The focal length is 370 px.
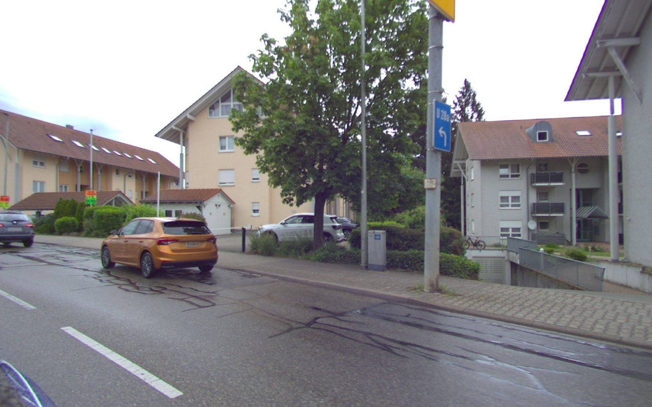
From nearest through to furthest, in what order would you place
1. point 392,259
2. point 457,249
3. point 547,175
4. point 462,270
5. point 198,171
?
point 462,270, point 392,259, point 457,249, point 198,171, point 547,175

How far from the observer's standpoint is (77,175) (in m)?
44.5

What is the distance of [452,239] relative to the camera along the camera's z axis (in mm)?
11362

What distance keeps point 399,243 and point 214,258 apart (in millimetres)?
5842

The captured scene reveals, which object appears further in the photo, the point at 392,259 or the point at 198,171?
the point at 198,171

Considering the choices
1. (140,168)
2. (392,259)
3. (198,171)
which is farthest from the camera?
(140,168)

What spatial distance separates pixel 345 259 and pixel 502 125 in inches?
1417

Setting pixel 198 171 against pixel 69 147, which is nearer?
pixel 198 171

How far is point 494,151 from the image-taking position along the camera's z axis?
117 ft

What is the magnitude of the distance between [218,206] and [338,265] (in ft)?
63.0

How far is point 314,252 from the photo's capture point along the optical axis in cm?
1290

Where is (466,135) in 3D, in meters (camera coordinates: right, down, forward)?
(14.81, -6.97, 39.38)

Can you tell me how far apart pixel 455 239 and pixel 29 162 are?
44.2m

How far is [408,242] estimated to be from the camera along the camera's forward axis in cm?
1227

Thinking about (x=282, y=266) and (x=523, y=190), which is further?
(x=523, y=190)

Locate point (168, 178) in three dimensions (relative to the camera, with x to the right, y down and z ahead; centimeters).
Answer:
(-2526, -384, 6020)

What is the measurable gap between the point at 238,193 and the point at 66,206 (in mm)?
12301

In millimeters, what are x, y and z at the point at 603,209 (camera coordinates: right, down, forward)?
(26201, 583, 35208)

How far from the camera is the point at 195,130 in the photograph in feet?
105

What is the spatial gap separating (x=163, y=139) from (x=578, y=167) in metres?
38.6

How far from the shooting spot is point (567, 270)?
16023 millimetres

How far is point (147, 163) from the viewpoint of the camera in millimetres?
59539

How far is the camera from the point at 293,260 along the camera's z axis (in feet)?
39.7
